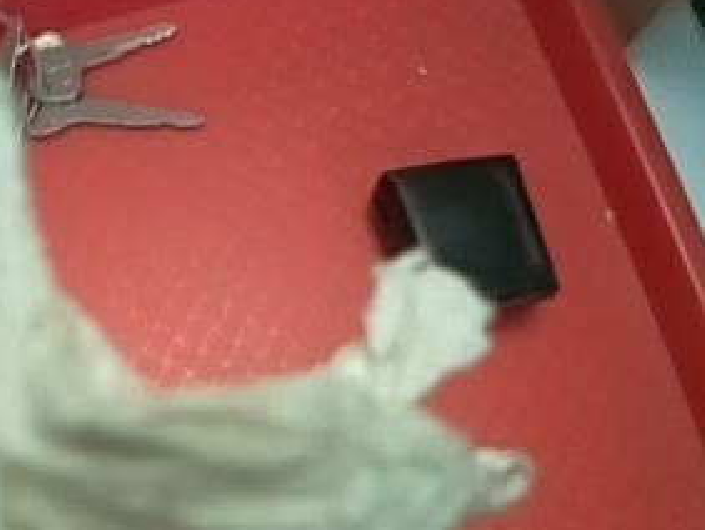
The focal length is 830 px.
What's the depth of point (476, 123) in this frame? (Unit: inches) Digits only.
11.7

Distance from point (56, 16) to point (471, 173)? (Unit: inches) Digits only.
5.7

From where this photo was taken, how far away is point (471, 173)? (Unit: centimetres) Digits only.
26.2

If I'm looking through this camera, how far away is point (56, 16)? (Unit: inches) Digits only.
10.8

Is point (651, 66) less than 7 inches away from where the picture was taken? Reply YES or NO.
NO

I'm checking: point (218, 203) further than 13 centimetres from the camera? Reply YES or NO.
YES

